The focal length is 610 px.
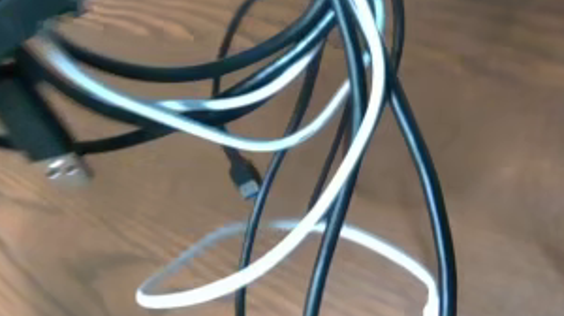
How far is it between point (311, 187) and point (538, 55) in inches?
6.31

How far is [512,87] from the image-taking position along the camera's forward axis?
0.356m

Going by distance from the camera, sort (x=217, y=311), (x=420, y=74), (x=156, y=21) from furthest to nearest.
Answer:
(x=156, y=21) > (x=217, y=311) > (x=420, y=74)

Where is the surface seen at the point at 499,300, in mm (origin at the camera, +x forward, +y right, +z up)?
(319, 115, -76)

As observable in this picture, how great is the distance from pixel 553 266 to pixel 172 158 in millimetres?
302

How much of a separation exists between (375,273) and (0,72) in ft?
0.870

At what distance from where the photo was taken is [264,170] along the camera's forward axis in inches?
17.33

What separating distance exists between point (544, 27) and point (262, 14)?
0.220 metres

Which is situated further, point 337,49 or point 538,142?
point 337,49

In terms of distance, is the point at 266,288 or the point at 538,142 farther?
the point at 266,288

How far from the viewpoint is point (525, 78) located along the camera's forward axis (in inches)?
13.92

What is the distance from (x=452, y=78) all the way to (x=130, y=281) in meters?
0.288

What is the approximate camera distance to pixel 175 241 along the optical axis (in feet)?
1.531

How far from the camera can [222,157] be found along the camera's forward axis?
0.468 meters

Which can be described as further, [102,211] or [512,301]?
[102,211]

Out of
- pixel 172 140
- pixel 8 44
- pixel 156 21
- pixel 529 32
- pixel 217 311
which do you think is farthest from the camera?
pixel 156 21

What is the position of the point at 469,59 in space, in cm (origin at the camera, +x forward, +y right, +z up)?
(37.8, 11.4, 6.0)

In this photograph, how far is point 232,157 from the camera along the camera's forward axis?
45.6 cm

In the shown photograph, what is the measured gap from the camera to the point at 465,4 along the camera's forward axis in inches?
15.47

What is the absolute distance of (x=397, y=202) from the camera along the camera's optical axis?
37.2cm

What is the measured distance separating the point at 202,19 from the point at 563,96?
0.309 m

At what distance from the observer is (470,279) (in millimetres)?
332

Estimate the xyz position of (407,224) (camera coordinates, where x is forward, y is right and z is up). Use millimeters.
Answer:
(364, 75, -40)
